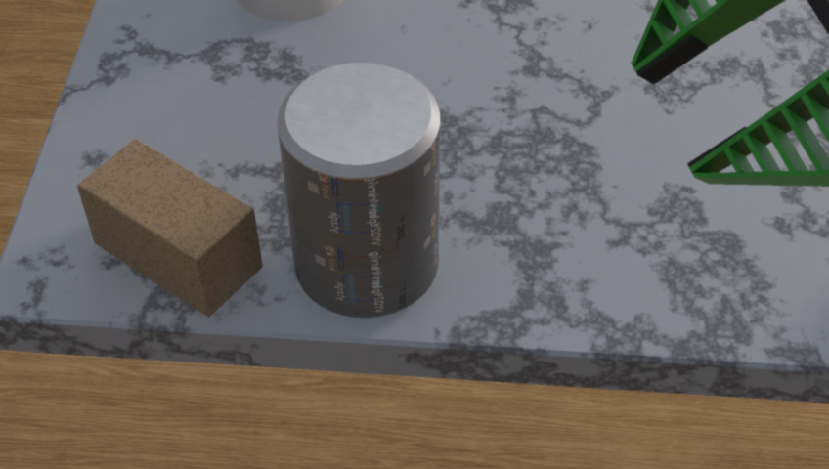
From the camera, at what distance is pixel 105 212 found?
65.2cm

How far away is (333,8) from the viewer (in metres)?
0.81

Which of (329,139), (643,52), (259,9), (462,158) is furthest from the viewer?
(259,9)

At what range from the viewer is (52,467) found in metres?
1.64

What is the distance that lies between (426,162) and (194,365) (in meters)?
1.21

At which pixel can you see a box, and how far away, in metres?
(172, 226), 0.634 metres

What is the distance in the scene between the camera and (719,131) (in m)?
0.74

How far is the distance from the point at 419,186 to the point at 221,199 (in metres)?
0.11

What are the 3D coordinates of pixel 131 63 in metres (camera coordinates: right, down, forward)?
(-0.168, -0.101, 0.778)

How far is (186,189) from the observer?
0.65 meters

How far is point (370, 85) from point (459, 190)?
0.405ft

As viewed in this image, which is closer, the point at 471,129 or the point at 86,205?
the point at 86,205

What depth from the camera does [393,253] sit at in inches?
24.28

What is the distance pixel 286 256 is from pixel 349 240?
85 millimetres

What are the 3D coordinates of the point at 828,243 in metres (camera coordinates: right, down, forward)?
(0.216, 0.005, 0.684)

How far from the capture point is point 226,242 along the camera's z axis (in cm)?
63.5

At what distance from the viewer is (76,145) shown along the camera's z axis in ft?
2.41

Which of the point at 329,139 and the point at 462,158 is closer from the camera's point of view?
the point at 329,139
